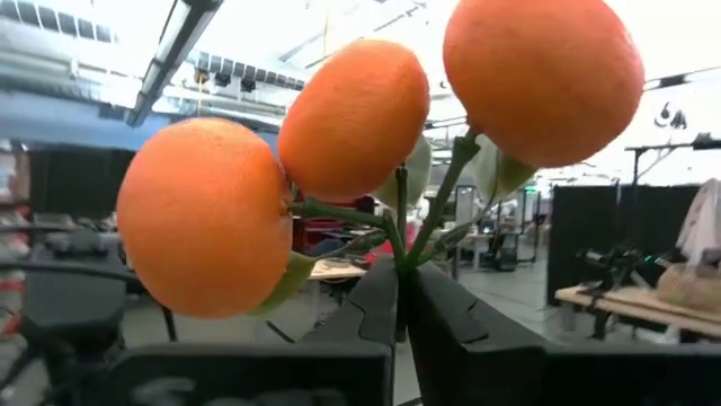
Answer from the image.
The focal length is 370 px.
Input: Find the distance between the surface at (87, 35) and the camera. I need it in m. Tell me briefly.
Output: About 3.22 m.
Input: Find the distance between the surface at (637, 171) and the camera. I need it in m. Tell me briefly.
Output: About 2.97 m.
Input: Find the distance between the surface at (295, 64) and the camera. I need it in m. Tell me briefly.
Output: About 4.32 m.
Input: Find the distance between the surface at (74, 123) and the camera. I need it in m. Tell me briefly.
Output: About 4.00 m.
Input: Find the distance between the surface at (305, 310) and the camera. I need it in m. Tell me briefly.
Output: About 4.08 m.
